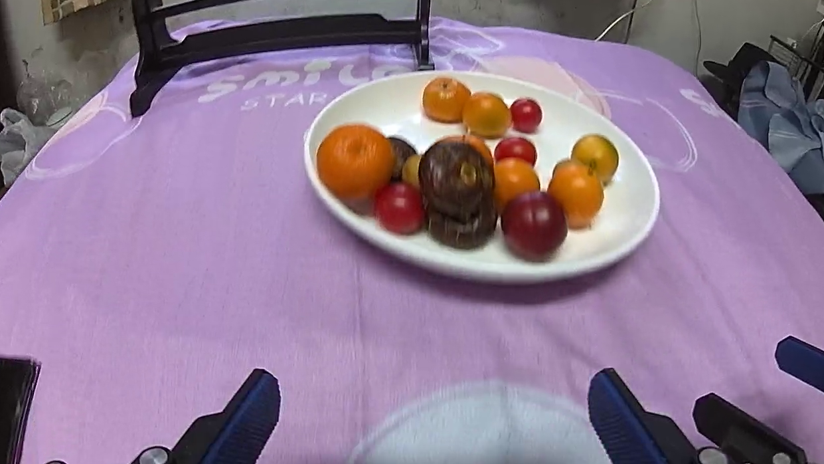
Of the dark brown fruit at pixel 458,176 and the white plate at pixel 631,219, which one is farther from the camera? Return JSON.
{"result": "white plate"}
Give your best guess for how wide the dark brown fruit at pixel 458,176 is. (in m) Return JSON.
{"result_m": 0.042}
